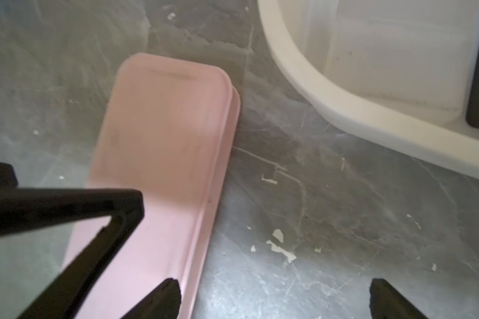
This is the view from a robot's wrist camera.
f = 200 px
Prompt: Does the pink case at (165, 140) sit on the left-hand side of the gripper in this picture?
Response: Yes.

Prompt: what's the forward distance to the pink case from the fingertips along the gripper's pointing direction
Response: 0.075 m.

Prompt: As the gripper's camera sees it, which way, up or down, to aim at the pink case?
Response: Up.

